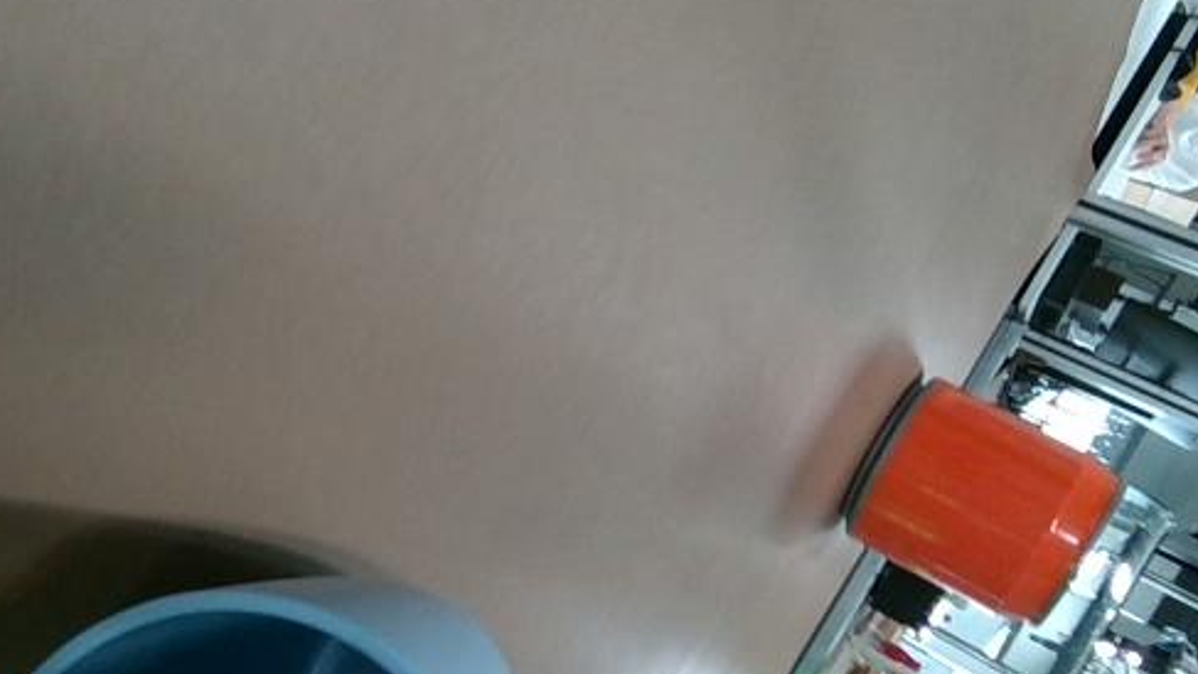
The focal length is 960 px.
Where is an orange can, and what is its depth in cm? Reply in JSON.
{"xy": [965, 493], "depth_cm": 87.7}
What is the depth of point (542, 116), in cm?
20.2
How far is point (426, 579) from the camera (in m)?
0.265
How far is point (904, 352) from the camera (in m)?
0.784
